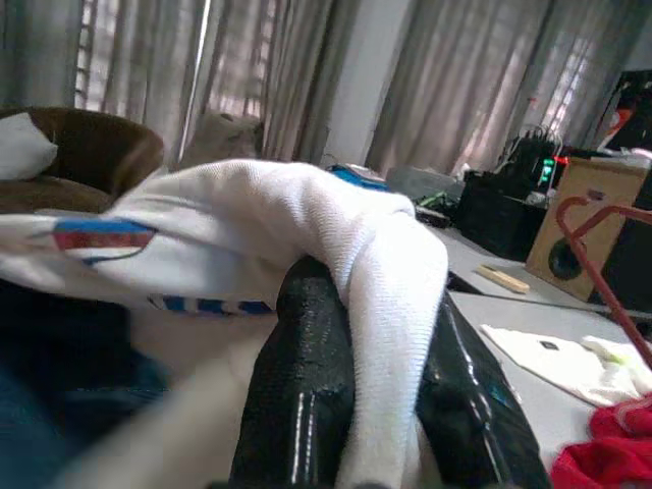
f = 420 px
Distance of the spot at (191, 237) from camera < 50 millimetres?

no

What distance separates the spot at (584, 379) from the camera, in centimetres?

58.4 centimetres

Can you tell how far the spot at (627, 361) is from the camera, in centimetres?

64.5 centimetres

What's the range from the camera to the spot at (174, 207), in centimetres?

12.1 centimetres

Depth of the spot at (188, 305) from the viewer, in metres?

0.123 metres

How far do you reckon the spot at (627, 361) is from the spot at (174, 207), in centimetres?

75.1 centimetres

